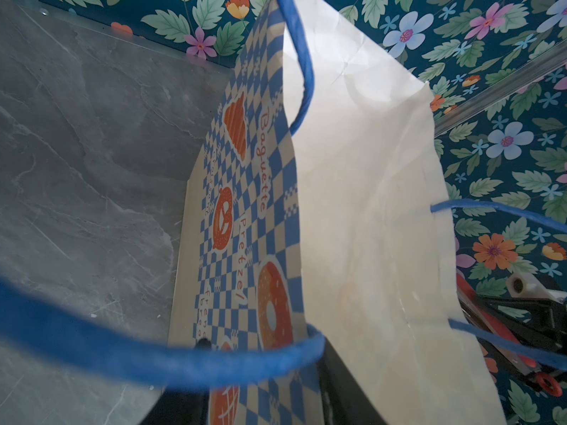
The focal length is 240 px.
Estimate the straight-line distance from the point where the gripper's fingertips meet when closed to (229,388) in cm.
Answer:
4.1

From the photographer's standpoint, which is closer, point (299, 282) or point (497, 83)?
point (299, 282)

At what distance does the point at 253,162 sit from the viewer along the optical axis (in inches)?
4.97

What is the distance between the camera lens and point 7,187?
250 mm

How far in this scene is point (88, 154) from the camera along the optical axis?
0.989ft

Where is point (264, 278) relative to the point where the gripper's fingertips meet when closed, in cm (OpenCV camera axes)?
(-0.1, -2.4, 1.2)

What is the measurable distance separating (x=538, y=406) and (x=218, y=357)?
2.890 ft

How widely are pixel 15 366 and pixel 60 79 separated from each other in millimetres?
338

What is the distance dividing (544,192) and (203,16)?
81.1cm

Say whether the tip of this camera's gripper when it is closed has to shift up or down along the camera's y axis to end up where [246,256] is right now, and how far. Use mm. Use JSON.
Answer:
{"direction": "up", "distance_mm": 30}

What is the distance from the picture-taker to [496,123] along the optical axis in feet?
2.21

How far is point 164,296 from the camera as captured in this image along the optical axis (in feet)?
0.98

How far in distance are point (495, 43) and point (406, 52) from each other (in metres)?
0.19

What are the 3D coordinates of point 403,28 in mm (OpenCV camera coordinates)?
(232, -336, 483)

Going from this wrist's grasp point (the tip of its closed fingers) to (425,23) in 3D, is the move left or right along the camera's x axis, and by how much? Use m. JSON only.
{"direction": "right", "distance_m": 0.280}

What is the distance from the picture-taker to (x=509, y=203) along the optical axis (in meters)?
0.65

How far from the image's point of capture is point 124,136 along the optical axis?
33.2 centimetres

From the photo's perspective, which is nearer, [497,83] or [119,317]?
[119,317]

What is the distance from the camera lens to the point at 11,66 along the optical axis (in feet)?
0.94

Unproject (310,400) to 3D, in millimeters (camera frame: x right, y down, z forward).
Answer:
(8, 56, 75)

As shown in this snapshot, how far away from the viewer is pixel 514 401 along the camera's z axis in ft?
2.03

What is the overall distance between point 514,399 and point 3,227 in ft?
3.40

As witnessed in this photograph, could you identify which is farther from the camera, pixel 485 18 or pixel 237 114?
pixel 485 18

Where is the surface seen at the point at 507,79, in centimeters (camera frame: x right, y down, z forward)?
(55.3, -30.8, 63.6)

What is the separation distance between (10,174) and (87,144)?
0.09 metres

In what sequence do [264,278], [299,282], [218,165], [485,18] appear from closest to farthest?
[299,282], [264,278], [218,165], [485,18]

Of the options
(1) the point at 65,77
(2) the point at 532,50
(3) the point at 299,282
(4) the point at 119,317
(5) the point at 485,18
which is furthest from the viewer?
(2) the point at 532,50
